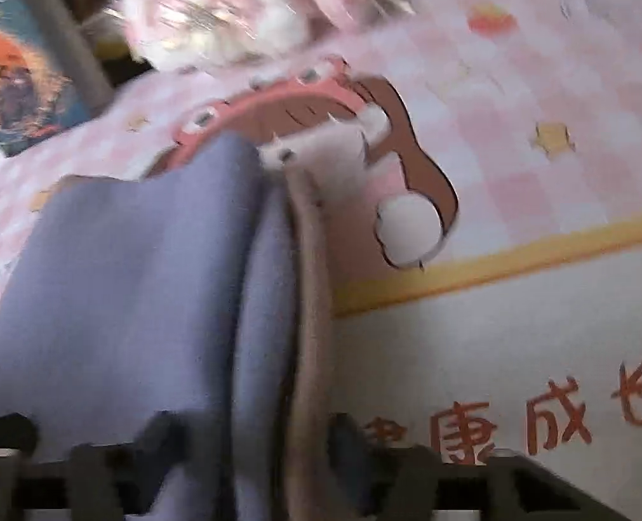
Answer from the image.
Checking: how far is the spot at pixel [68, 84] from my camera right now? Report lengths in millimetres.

I'd estimate 402 millimetres.

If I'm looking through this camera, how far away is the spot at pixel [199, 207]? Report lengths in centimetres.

18.6 centimetres, roughly.

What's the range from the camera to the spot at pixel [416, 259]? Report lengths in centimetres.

It's 21.4 centimetres away.

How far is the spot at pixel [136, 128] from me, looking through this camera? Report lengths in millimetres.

Maybe 384 millimetres.

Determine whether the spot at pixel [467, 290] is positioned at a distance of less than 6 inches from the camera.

No.

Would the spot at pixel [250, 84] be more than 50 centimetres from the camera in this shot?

No.

